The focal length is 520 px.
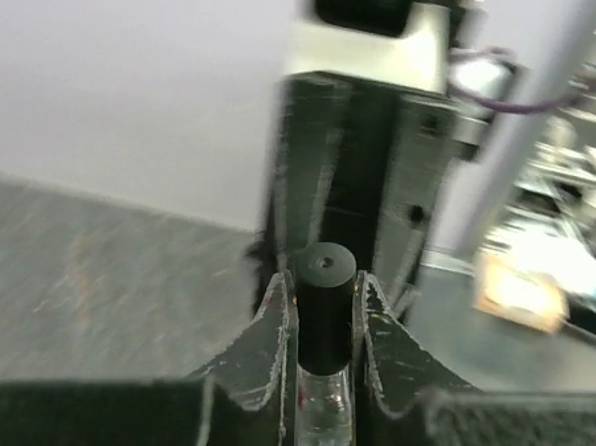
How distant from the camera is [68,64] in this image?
76.2 cm

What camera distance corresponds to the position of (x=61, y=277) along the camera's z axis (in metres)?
0.711

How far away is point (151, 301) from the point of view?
0.710 m

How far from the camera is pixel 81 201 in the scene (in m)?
0.834

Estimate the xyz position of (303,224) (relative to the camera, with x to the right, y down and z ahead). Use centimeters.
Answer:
(0.2, 0.0, 17.8)

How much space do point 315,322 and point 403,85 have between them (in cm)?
10.9

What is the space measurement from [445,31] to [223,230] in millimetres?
683

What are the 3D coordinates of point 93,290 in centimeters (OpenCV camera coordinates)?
(-26.9, 8.9, 70.4)

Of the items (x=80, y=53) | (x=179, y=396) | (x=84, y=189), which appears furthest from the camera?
(x=84, y=189)

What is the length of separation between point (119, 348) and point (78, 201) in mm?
293

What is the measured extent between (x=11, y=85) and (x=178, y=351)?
47.3cm

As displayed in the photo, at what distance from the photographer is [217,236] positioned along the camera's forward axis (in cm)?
83.8

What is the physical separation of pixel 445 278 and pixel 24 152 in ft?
2.368

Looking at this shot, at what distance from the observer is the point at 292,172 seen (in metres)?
0.181

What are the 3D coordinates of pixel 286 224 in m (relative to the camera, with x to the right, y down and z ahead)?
(-0.004, 0.000, 0.178)

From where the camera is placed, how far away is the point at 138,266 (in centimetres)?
75.4

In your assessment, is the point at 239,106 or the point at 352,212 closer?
the point at 352,212

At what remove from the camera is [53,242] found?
29.70 inches

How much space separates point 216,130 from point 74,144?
230 millimetres

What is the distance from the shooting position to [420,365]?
0.084 meters

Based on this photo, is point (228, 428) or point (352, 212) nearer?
point (228, 428)

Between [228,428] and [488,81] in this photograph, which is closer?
[228,428]

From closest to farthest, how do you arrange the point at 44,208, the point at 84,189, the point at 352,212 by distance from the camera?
the point at 352,212 → the point at 44,208 → the point at 84,189
